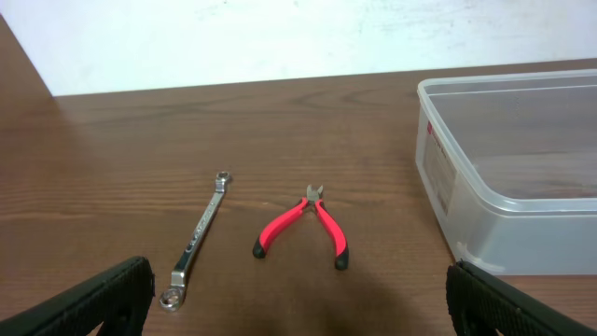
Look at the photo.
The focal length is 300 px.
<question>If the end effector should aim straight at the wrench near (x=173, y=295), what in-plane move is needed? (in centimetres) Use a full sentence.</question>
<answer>Depth aside, aligning with the wrench needs a move of 10.8 cm left and 13.7 cm down.</answer>
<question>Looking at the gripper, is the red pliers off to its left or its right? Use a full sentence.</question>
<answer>With respect to the fingers, the red pliers are located on the left.</answer>
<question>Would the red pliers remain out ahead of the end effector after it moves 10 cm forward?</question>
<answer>Yes</answer>
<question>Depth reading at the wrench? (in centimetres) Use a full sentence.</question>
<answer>Along the camera's viewing axis, the wrench is 25.6 cm out.</answer>
